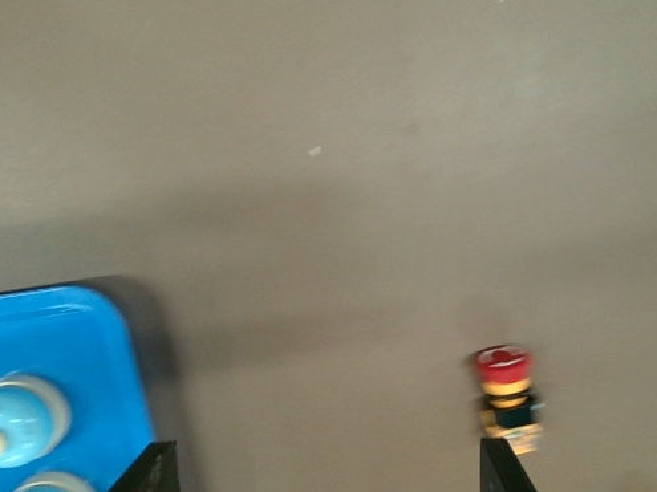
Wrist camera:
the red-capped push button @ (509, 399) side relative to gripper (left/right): right
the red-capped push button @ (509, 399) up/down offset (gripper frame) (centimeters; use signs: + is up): -6.7
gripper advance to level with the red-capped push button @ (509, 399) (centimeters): 20.7
